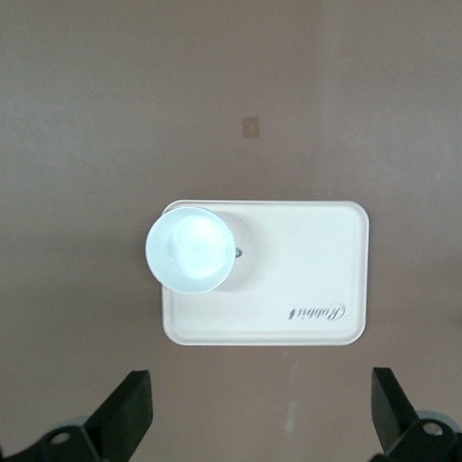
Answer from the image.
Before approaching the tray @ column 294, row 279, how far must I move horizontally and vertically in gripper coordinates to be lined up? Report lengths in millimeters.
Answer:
Go 20 mm to the right and 41 mm down.
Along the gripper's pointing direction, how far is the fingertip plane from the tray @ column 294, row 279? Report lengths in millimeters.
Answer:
402 mm.
